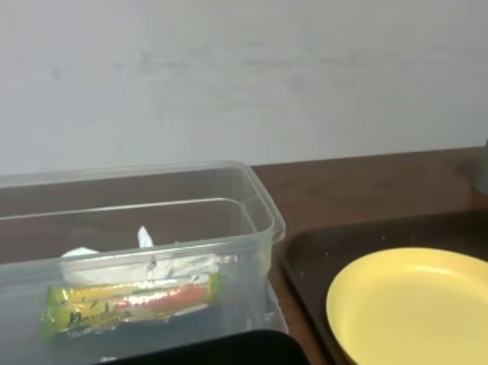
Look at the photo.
I'm curious how long the crinkly green-and-orange wrapper seen at (91, 308) is. Use centimetres. 9.6
